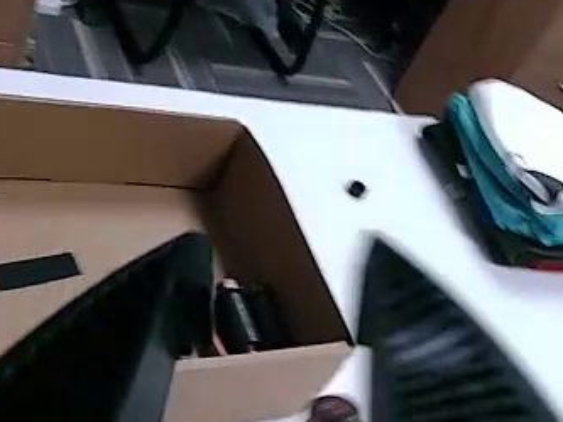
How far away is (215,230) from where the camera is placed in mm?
535

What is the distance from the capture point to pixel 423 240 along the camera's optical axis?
63.6cm

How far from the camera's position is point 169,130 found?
0.505 m

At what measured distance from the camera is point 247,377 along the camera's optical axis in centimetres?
39.7

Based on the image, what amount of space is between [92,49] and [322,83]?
0.809 meters

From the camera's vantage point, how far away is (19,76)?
56.3cm

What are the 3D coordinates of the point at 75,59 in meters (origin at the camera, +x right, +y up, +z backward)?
(-0.556, 0.406, -2.009)

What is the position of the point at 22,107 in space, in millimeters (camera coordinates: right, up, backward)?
(-154, 62, -446)

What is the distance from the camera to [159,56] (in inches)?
87.52

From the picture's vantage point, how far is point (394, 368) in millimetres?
99

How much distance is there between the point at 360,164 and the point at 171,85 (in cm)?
154.7

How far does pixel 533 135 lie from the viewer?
0.703 m

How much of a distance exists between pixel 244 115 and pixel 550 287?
0.970ft

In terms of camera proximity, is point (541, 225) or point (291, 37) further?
point (291, 37)

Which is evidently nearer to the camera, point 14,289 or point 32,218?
point 14,289

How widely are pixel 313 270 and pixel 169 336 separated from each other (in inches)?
13.66

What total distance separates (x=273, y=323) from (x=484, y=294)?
0.718ft

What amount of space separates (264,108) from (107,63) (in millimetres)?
1491

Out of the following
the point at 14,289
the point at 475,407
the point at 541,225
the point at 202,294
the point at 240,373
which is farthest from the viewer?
the point at 541,225

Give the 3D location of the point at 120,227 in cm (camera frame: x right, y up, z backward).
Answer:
(-10.5, -1.1, -50.0)

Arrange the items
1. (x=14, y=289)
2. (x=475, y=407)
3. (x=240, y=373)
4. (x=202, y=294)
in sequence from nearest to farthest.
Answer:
1. (x=475, y=407)
2. (x=202, y=294)
3. (x=240, y=373)
4. (x=14, y=289)

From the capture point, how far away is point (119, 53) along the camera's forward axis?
6.941 ft
